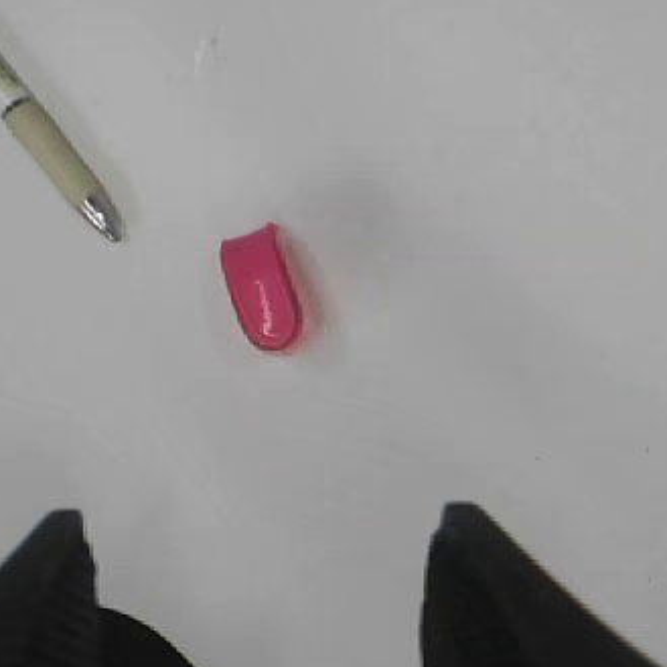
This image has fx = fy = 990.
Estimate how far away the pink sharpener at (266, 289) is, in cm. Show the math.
True size ≈ 3.8 cm
Opposite edges: (246, 234), (290, 352)
Apparent size = √((290 - 246)² + (352 - 234)²) = 126 px
Distance = focal length · true size / apparent size = 990 · 3.8 / 126 = 29.9 cm
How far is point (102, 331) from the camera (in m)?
0.330
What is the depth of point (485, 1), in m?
0.306
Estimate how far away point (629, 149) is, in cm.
30.1
